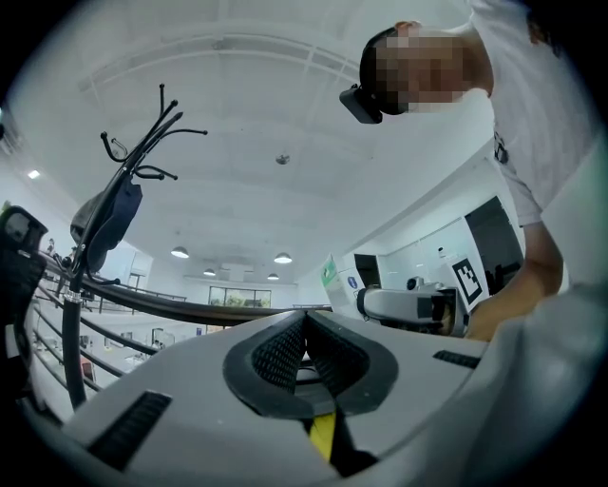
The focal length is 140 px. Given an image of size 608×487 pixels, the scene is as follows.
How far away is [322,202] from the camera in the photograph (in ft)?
13.522

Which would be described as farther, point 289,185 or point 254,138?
point 289,185

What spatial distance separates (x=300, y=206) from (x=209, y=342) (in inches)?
169.41

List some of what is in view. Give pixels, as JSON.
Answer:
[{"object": "coat rack", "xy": [103, 209]}]

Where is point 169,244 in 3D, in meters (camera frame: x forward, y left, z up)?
(4.488, 5.327, -0.027)

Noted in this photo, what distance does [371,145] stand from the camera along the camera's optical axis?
2.482 meters

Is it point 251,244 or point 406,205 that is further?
point 251,244

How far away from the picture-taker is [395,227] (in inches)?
154.10

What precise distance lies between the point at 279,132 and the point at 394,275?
5.020 meters

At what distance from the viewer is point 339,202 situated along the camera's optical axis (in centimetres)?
391.8

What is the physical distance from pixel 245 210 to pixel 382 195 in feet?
12.037

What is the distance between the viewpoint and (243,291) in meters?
6.328

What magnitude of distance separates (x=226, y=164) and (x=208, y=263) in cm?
469.3

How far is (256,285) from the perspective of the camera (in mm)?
6557

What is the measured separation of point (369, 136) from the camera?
7.604 feet

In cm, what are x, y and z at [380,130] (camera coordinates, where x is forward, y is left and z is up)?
(217.8, -148.9, 221.1)

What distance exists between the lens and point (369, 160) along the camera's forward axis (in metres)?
2.834

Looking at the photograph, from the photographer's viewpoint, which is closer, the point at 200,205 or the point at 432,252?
the point at 432,252
